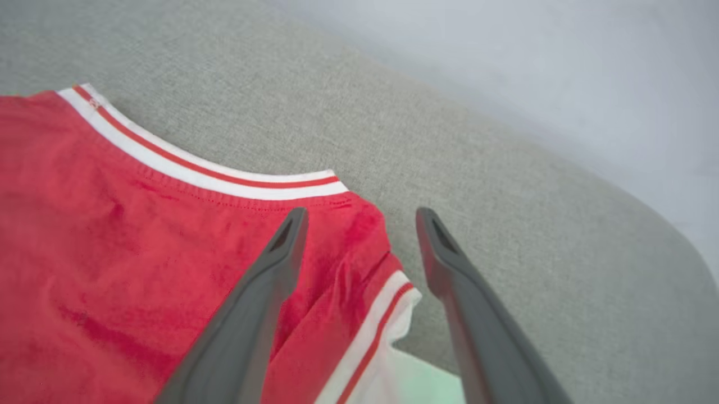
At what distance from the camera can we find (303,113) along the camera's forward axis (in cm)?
17.4

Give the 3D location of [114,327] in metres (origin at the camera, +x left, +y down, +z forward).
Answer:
(0.108, 0.058, 0.116)

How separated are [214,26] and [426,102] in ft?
0.517

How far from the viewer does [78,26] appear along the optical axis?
0.160 metres

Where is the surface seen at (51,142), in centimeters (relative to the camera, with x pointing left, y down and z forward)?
(15.8, -2.9, 13.4)

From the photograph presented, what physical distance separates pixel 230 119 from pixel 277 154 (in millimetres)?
35

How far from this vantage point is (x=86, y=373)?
11.0 cm

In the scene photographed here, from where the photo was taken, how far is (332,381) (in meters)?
0.122

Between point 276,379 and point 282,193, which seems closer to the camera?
point 276,379

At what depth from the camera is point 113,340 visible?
0.378 ft

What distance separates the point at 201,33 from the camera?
179 millimetres

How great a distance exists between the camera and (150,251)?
129 millimetres

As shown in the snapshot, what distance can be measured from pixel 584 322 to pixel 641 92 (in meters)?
0.276

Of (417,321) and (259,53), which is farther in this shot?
(259,53)

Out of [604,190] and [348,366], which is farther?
[604,190]

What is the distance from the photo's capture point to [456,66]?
1.156 ft

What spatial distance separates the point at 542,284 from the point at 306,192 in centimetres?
16.3

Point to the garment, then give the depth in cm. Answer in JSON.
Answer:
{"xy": [112, 224], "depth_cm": 12.9}
